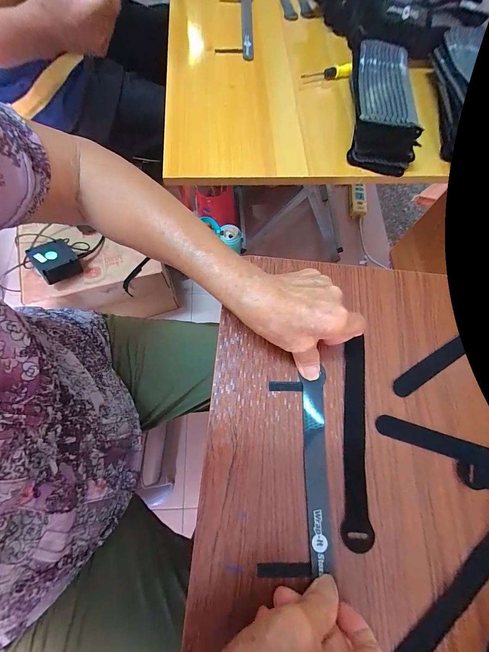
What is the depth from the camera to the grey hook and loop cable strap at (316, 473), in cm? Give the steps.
Edge pixels: (312, 381), (320, 576)
True size across the view ≈ 18.0 cm
Size in pixels = sqrt((320 - 312)^2 + (576 - 381)^2) = 195 px
Focal length ≈ 270 px
Depth = focal length * true size / size in pixels = 270 * 18.0 / 195 = 24.9 cm
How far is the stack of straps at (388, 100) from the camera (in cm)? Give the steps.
Edge pixels: (390, 44), (382, 175)
True size across the view ≈ 20.6 cm
Size in pixels = sqrt((390 - 382)^2 + (175 - 44)^2) = 131 px
Depth = focal length * true size / size in pixels = 270 * 20.6 / 131 = 42.5 cm
